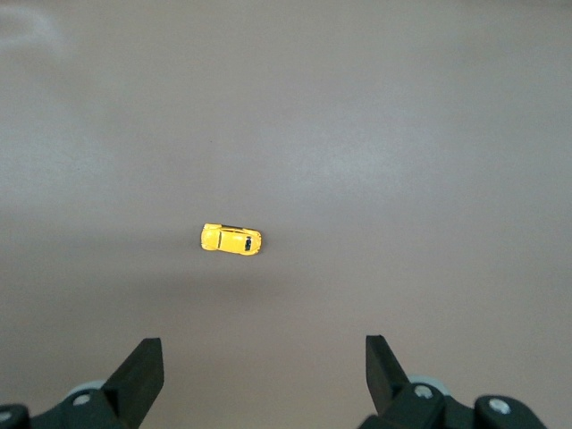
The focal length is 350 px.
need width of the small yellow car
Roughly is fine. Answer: about 4 centimetres
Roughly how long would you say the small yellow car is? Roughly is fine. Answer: about 10 centimetres
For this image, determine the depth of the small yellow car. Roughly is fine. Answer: about 59 centimetres
